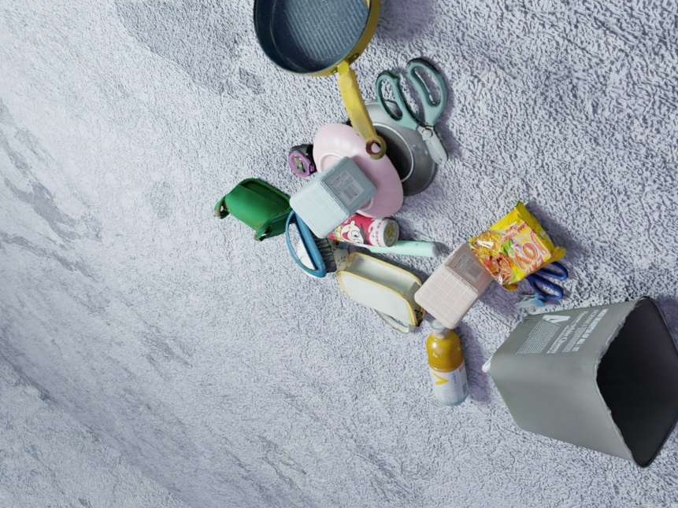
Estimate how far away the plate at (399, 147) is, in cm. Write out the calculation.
Edge pixels: (374, 100), (415, 195)
Actual size across the view ≈ 17.0 cm
Size in the image = √((415 − 374)² + (195 − 100)²) = 103 px
Focal length ≈ 720 px
Depth = focal length × actual size / size in the image = 720 × 17.0 / 103 = 118.8 cm
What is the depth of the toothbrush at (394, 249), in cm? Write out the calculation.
Edge pixels: (356, 245), (440, 250)
Actual size across the view ≈ 15.2 cm
Size in the image = √((440 − 356)² + (250 − 245)²) = 84 px
Depth = focal length × actual size / size in the image = 720 × 15.2 / 84 = 130.3 cm
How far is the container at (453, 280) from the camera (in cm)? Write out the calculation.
Edge pixels: (479, 260), (431, 315)
Actual size across the view ≈ 12.2 cm
Size in the image = √((479 − 431)² + (315 − 260)²) = 73 px
Depth = focal length × actual size / size in the image = 720 × 12.2 / 73 = 120.3 cm
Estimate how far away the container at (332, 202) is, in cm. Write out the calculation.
Edge pixels: (303, 220), (362, 172)
Actual size across the view ≈ 12.5 cm
Size in the image = √((362 − 303)² + (220 − 172)²) = 76 px
Depth = focal length × actual size / size in the image = 720 × 12.5 / 76 = 118.4 cm
